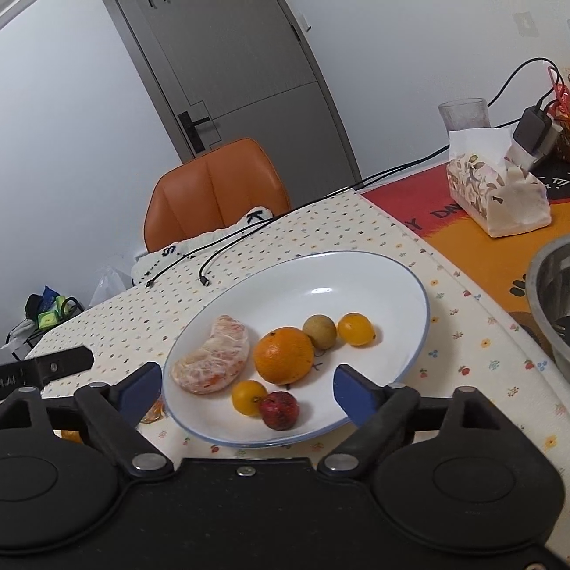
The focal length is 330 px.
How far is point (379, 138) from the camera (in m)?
1.260
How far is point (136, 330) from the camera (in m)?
0.438
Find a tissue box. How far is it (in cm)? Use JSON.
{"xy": [496, 193], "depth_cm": 24.2}
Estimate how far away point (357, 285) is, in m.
0.271
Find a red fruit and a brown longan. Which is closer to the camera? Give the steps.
Red fruit: pixel (279, 410), depth ≈ 18.8 cm
Brown longan: pixel (319, 331), depth ≈ 23.5 cm
Comparison: 18.8 < 23.5
Closer: red fruit
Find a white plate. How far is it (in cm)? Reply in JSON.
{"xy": [390, 281], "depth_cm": 23.9}
